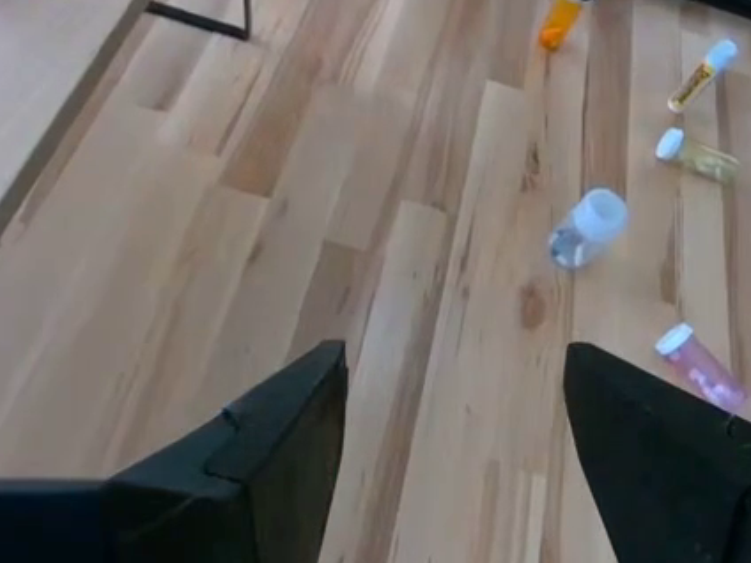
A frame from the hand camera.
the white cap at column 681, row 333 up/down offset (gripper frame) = down: 0.12 m
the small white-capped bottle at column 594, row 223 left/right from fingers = right: 0.11 m
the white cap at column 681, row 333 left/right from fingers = right: 0.18 m
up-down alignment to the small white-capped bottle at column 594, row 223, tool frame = down: 0.05 m
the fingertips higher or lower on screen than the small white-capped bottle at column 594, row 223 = lower
